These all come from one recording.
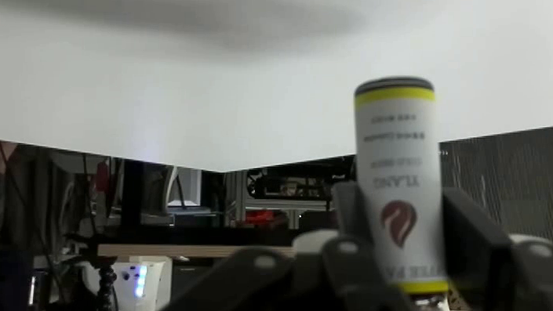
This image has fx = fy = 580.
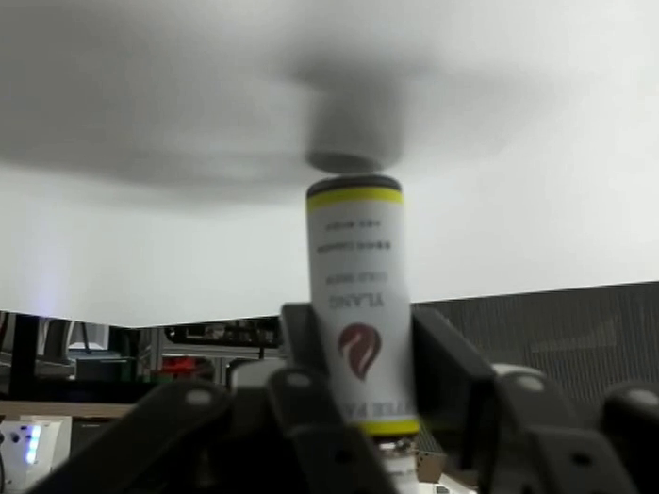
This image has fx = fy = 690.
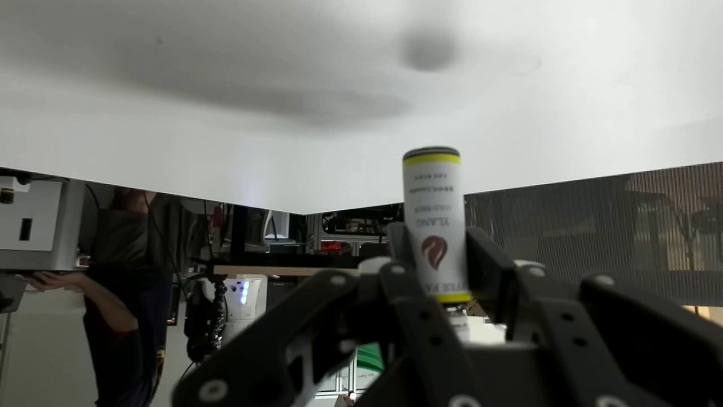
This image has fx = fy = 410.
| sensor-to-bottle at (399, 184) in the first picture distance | 15.0cm |
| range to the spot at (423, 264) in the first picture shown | 14.5cm |
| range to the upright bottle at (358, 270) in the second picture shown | 15.8cm |
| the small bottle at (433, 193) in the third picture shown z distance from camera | 15.7cm |
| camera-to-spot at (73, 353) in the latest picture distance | 348.2cm |
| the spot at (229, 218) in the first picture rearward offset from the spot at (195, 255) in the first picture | 138.4cm |
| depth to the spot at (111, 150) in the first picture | 41.5cm |
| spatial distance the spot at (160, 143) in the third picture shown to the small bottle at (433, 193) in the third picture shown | 17.4cm |
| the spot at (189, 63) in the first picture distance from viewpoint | 23.0cm |
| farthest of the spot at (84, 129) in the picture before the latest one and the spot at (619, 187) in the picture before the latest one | the spot at (619, 187) in the picture before the latest one |
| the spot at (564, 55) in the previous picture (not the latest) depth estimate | 12.7cm |
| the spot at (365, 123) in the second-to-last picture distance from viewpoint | 15.2cm |
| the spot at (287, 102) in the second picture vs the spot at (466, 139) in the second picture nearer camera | the spot at (287, 102) in the second picture |
